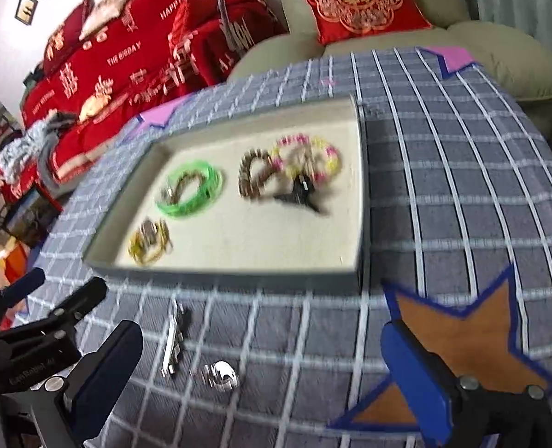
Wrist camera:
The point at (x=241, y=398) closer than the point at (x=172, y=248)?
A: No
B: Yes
B

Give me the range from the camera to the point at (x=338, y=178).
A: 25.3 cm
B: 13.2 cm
A

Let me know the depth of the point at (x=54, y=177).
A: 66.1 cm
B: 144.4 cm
B

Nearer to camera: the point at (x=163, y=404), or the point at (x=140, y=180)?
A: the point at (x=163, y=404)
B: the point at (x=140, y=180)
A

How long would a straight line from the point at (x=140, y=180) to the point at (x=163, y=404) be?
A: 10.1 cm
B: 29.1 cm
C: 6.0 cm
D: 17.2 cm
B

